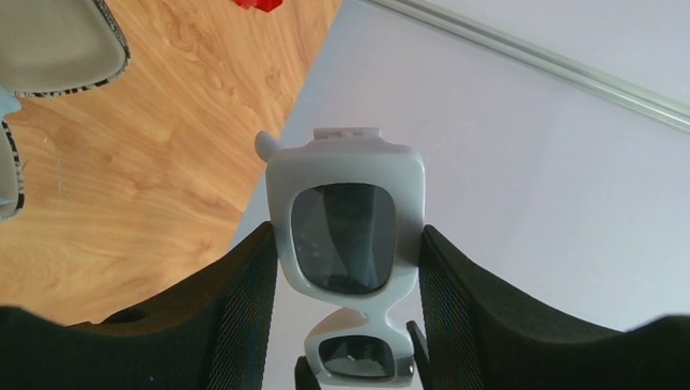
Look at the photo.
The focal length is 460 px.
(1) Could you tell me how far apart pixel (680, 124) and pixel (650, 13) really are (millimetres)? No need to be exact.
Solution: 257
(2) Which one is less deep in the scene, pixel (26, 98) or pixel (83, 5)?
Solution: pixel (83, 5)
(3) From the camera's point of view, is pixel (142, 208) more than 930 millimetres away? True or false?
Solution: false
(4) Does the camera see pixel (434, 41) from a shorter distance than pixel (203, 332)? True or false?
Solution: false
(5) What's the camera depth reading for pixel (680, 124) (millimetres)? No need to be exact.
Solution: 781
